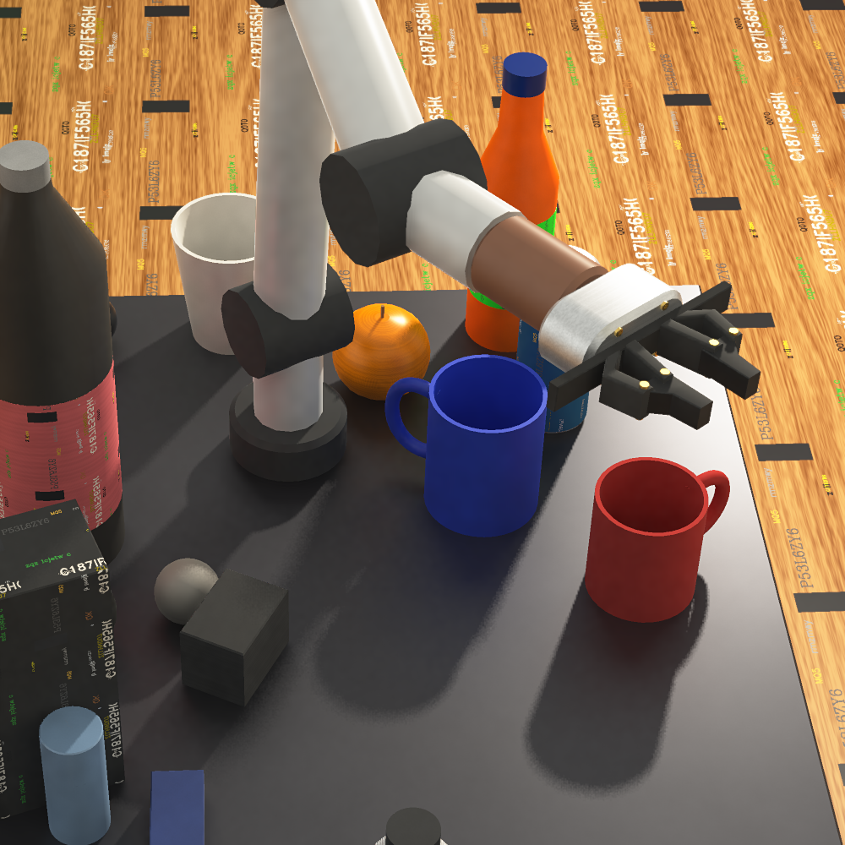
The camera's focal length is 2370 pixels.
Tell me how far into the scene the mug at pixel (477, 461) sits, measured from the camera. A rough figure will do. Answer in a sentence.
The distance from the camera to the mug at pixel (477, 461) is 1.5 meters.
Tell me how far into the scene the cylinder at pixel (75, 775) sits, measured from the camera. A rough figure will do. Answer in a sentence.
The distance from the camera to the cylinder at pixel (75, 775) is 1.3 meters.
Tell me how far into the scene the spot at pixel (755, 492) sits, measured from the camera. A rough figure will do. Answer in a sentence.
The distance from the camera to the spot at pixel (755, 492) is 2.5 meters.
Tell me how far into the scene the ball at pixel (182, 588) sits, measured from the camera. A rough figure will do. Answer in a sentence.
The distance from the camera to the ball at pixel (182, 588) is 1.5 meters.
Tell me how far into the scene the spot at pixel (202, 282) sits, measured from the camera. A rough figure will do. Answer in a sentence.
The distance from the camera to the spot at pixel (202, 282) is 1.7 meters.
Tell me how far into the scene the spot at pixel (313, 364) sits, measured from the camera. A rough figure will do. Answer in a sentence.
The distance from the camera to the spot at pixel (313, 364) is 1.6 meters.
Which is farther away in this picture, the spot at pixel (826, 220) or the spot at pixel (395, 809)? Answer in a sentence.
Comparing how far the spot at pixel (826, 220) and the spot at pixel (395, 809) are from the camera, the farther is the spot at pixel (826, 220).
